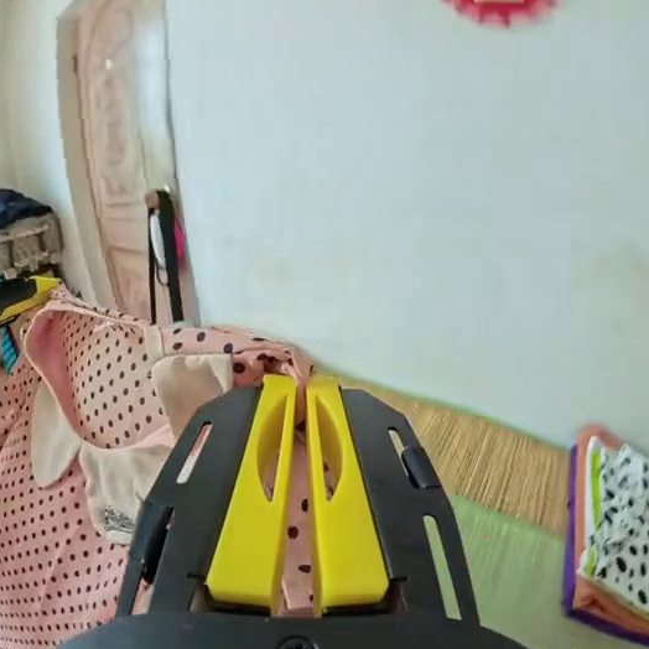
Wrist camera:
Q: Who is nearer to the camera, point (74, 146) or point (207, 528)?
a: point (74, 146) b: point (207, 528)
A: b
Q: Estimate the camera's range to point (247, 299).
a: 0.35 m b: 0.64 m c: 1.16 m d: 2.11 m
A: c
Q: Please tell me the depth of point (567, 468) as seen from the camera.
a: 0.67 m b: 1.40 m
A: a
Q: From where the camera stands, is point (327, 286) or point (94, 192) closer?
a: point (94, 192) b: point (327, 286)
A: b
